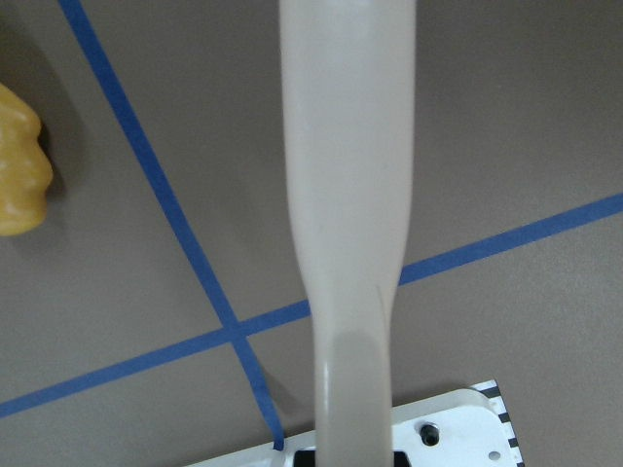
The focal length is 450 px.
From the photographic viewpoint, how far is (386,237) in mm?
118

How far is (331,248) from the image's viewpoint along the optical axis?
0.117 meters

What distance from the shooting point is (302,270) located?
12.5 cm

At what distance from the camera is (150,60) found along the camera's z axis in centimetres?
21.9

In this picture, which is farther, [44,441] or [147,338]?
[44,441]

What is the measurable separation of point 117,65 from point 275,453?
236 millimetres

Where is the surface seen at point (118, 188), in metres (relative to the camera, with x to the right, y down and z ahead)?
(-0.104, -0.023, 0.240)

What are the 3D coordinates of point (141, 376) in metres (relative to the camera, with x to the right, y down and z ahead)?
(-0.105, 0.089, 0.276)

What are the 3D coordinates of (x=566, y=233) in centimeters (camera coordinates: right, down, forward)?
(12.9, 0.0, 22.9)

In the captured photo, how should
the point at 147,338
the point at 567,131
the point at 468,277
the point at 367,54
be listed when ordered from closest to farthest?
the point at 367,54 < the point at 567,131 < the point at 468,277 < the point at 147,338

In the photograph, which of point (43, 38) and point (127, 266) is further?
point (127, 266)

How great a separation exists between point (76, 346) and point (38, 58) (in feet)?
0.539

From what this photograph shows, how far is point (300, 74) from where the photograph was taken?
0.115 meters

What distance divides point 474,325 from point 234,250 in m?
0.139

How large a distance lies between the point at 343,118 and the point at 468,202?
13.8 centimetres

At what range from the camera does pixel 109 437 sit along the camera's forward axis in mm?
293

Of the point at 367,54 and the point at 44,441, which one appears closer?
the point at 367,54

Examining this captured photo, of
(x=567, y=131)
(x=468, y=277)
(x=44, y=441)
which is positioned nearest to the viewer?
(x=567, y=131)

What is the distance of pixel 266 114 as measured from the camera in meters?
0.223

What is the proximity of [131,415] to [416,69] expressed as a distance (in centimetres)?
26.5

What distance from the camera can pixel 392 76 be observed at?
11.3 centimetres

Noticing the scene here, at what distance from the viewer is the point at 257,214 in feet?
0.784
